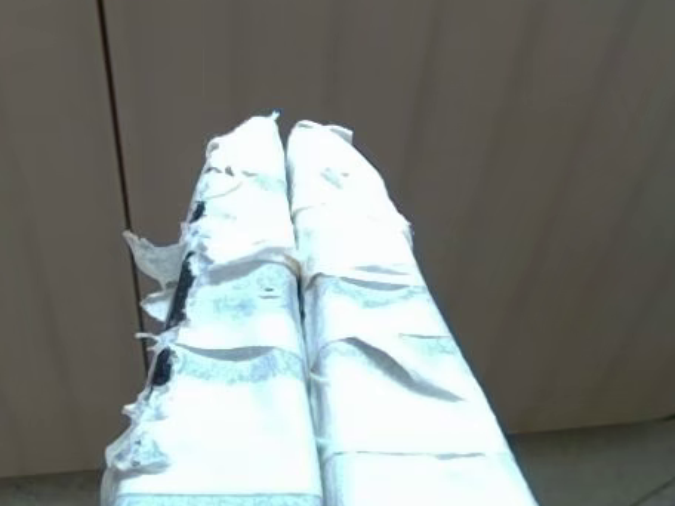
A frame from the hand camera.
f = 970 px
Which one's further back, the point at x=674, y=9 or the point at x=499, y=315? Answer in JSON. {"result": "point at x=499, y=315"}
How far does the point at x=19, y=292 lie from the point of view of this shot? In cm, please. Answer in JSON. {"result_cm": 53.6}
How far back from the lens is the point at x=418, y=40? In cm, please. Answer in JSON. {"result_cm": 44.4}
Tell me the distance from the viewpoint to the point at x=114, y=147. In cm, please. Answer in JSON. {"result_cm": 45.9}
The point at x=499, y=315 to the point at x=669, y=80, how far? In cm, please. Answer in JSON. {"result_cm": 20.4}
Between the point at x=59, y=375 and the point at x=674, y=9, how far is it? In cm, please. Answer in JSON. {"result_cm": 41.2}
